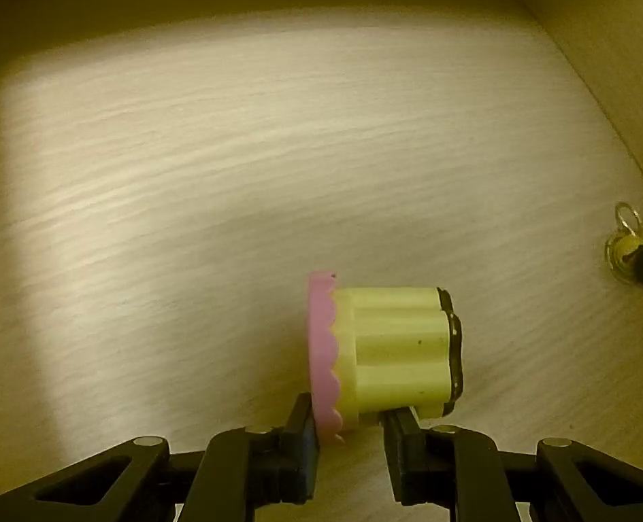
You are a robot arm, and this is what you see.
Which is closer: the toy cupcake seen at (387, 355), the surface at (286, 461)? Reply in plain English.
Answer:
The surface at (286, 461) is closer.
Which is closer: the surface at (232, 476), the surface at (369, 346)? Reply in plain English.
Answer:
The surface at (232, 476) is closer.
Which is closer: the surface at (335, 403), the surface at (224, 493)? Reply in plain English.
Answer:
The surface at (224, 493) is closer.
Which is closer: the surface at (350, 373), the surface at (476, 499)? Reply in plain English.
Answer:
The surface at (476, 499) is closer.
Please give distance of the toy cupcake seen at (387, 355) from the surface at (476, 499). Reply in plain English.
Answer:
5.2 centimeters or so.
